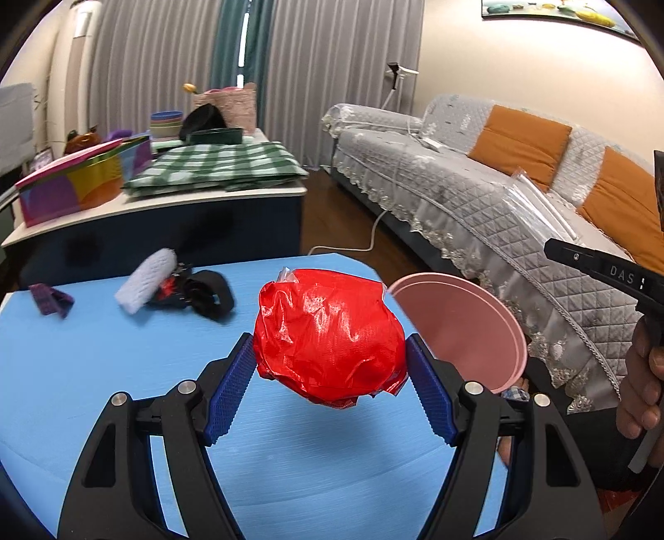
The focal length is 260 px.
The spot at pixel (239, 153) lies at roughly 17.1 inches from the camera.
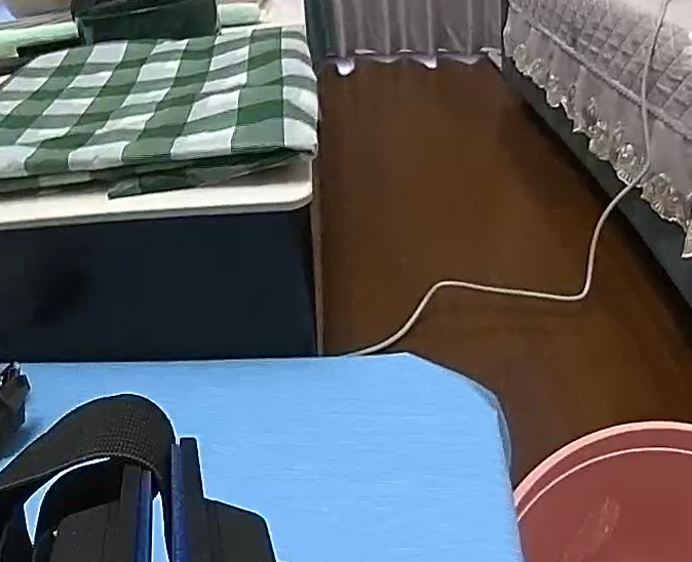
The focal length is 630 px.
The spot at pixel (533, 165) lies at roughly 52.0 inches from the camera.
